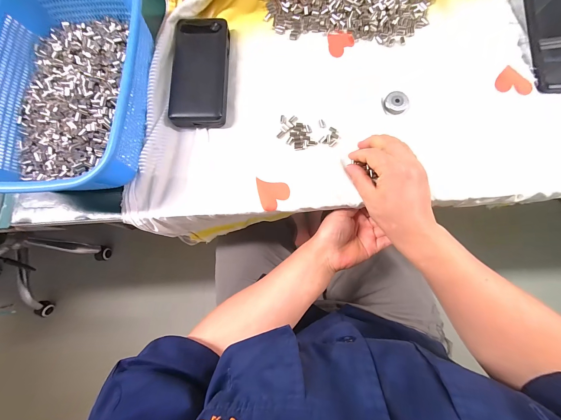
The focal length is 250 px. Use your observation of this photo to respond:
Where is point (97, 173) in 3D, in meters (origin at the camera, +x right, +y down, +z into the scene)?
(-0.193, -0.039, 0.260)

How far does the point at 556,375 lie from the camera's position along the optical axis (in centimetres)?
20.2

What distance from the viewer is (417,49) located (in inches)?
13.43

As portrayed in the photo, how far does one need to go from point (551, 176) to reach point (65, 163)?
60.3 cm

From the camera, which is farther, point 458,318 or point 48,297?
point 48,297

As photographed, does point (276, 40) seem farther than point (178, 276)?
No

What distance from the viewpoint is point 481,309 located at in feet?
0.73

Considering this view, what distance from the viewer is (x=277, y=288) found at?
29.9 cm

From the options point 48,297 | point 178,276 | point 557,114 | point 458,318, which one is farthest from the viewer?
point 178,276

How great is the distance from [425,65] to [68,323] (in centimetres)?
175.6

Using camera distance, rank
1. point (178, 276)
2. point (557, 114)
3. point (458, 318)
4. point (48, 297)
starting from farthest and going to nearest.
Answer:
point (178, 276)
point (48, 297)
point (557, 114)
point (458, 318)

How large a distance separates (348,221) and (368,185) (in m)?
0.06

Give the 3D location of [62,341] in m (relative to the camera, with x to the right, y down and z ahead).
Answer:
(-1.163, 0.699, 1.316)

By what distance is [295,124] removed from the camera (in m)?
0.33

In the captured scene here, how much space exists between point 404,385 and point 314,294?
13.4 centimetres

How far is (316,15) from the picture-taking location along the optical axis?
0.35m

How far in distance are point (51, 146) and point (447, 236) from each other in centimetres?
48.2

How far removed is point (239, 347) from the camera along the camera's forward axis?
0.21 meters

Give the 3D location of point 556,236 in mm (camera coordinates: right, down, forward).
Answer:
(1198, 114, 1073)

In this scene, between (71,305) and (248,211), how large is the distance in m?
1.42

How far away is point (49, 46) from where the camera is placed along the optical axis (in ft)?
1.14

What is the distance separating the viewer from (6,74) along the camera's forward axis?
32.7 cm

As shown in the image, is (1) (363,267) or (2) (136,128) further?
(1) (363,267)
